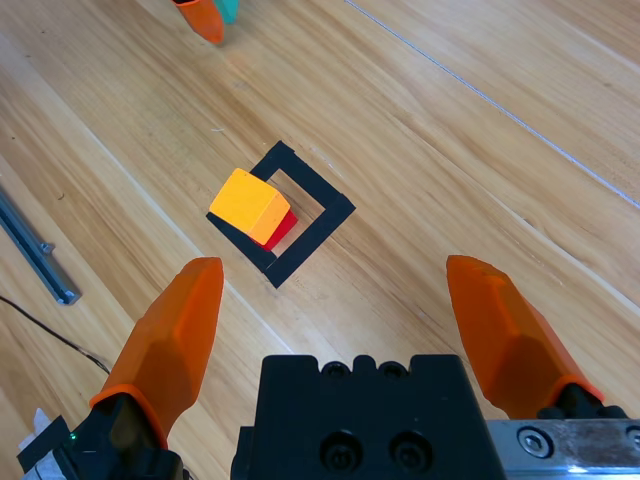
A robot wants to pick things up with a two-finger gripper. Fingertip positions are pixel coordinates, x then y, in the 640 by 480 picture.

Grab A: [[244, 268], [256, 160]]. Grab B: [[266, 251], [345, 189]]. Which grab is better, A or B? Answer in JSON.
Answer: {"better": "A", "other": "slips"}

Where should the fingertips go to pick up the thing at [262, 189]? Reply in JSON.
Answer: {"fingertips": [[213, 228], [297, 186]]}

